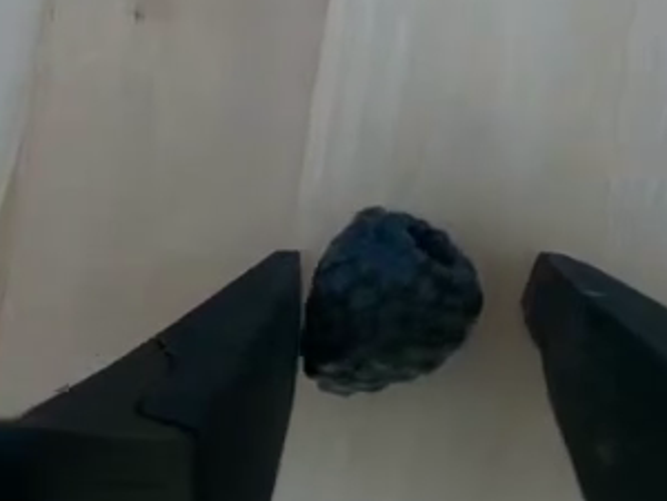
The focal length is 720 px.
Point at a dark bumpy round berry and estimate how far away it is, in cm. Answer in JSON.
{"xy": [390, 299], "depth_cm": 9.4}
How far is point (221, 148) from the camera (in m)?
0.114
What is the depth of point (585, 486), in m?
0.090
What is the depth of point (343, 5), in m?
0.114
